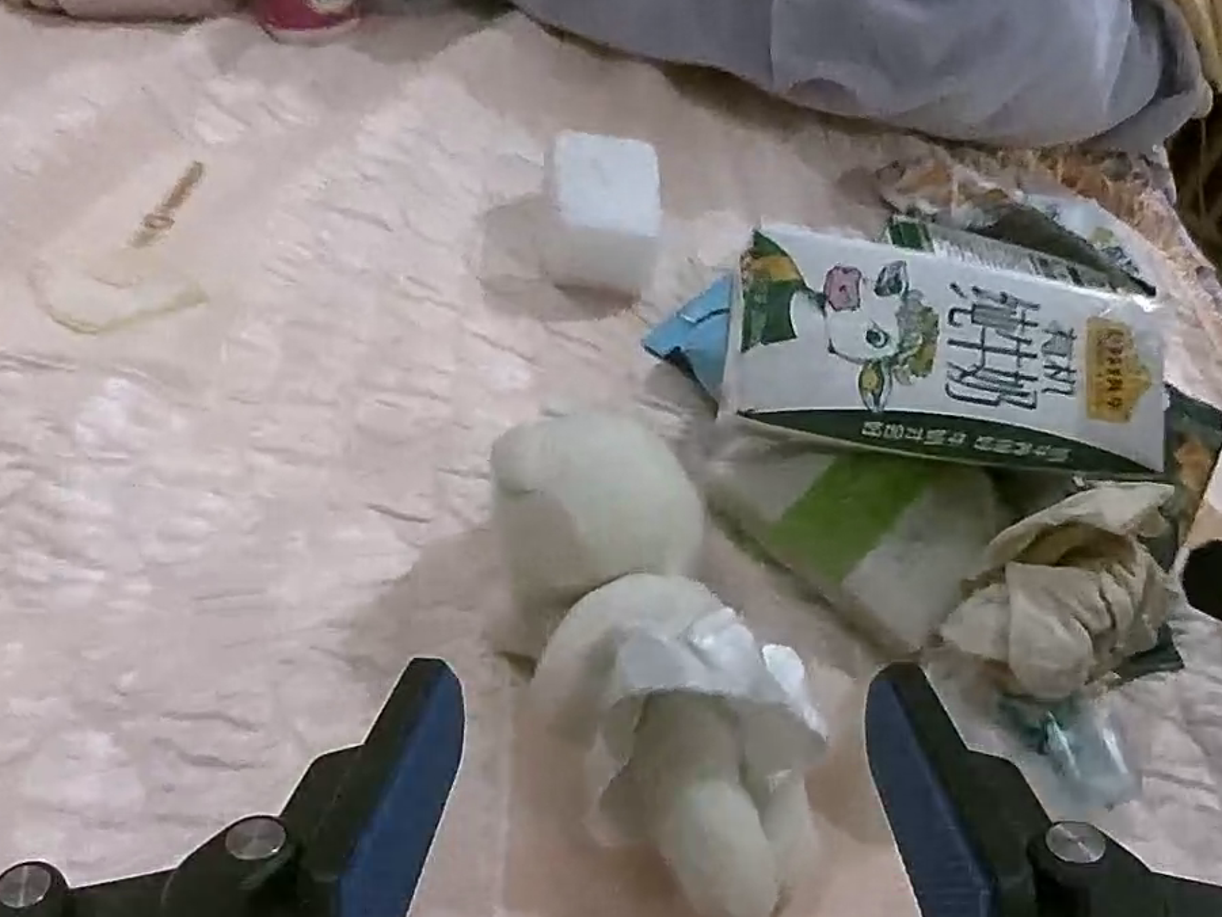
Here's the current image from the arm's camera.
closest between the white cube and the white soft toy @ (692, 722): the white soft toy
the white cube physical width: 1.4in
